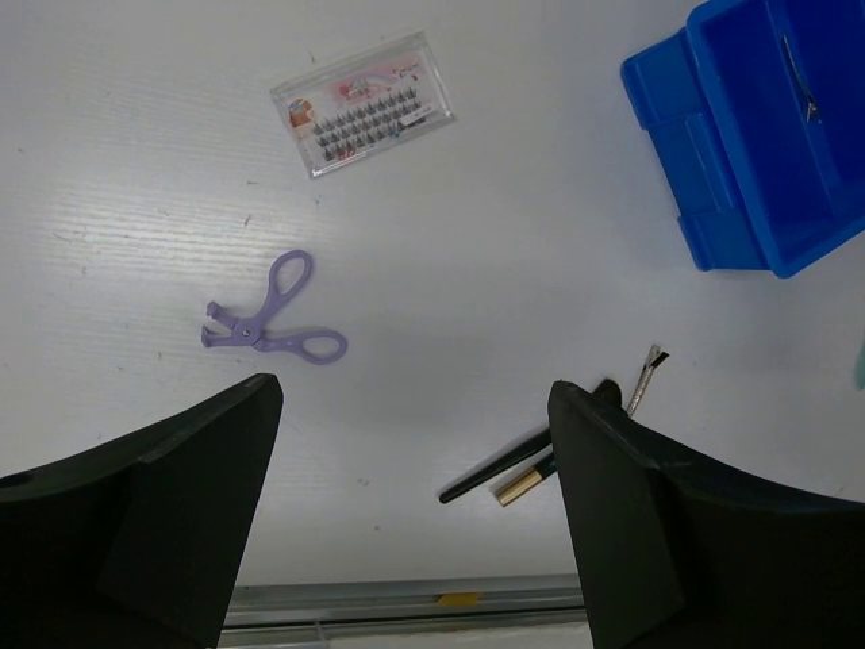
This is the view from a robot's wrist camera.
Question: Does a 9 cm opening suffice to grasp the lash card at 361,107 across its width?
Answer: Yes.

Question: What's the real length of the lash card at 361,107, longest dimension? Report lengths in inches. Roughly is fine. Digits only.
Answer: 5

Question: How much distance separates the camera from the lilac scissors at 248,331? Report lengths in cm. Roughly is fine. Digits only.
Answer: 37

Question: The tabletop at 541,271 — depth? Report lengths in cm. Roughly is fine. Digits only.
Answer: 43

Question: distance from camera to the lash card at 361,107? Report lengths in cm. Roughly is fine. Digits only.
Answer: 38

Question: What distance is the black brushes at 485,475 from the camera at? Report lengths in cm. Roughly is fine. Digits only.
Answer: 43

